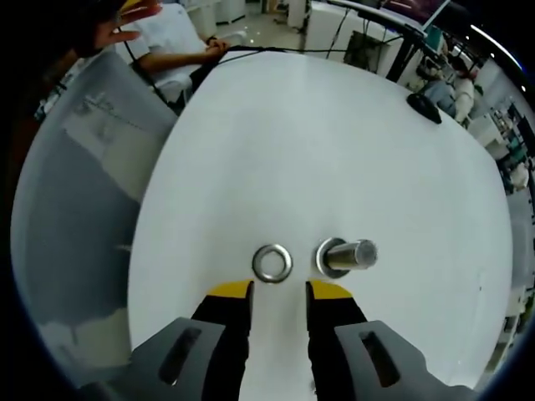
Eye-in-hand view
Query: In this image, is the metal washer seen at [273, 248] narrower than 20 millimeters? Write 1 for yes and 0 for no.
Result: 0
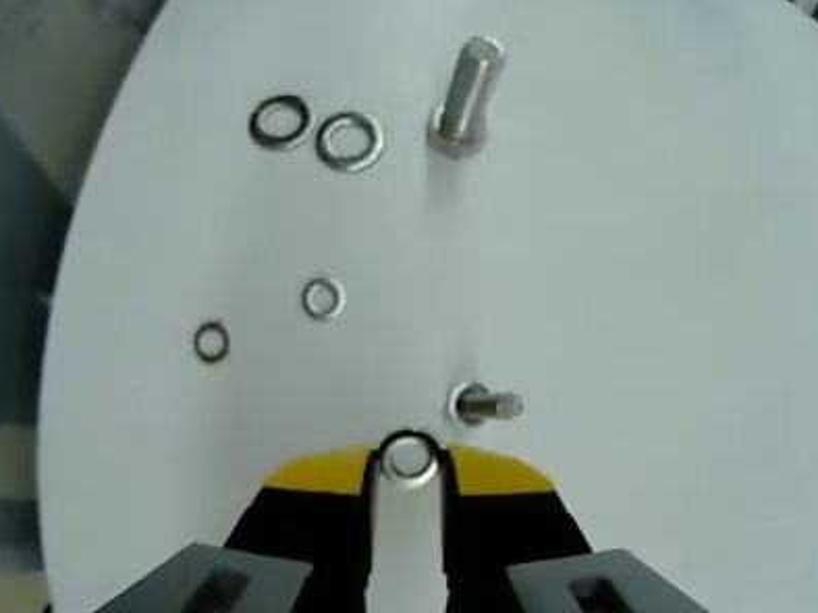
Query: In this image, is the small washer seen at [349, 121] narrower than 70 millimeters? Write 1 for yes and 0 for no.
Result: 1
